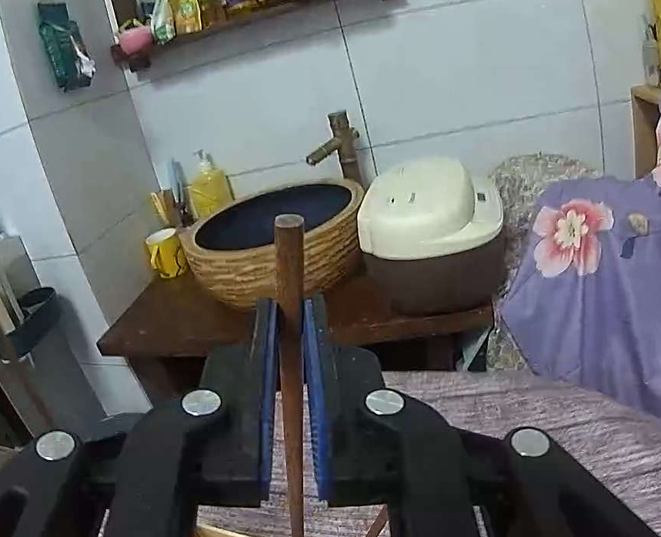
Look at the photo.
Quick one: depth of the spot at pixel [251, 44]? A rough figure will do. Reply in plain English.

Somewhere near 1025 mm.

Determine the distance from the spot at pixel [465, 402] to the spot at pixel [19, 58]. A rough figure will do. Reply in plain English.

Just about 998 mm.

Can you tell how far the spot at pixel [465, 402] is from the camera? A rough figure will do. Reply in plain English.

The camera is 562 mm from the spot at pixel [465, 402].

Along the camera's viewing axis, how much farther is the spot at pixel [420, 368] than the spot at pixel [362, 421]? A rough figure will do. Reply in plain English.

759 mm.

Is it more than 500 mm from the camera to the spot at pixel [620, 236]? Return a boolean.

True

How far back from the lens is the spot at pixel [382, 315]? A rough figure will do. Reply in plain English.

About 801 mm from the camera.

